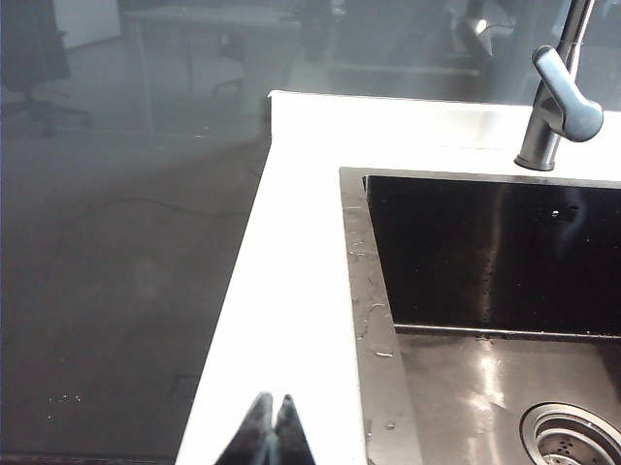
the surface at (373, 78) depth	23 inches
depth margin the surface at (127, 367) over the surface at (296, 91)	9 inches
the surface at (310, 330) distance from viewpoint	10 inches
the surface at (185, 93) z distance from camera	23 inches
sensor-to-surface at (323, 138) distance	23 inches
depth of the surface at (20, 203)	26 inches
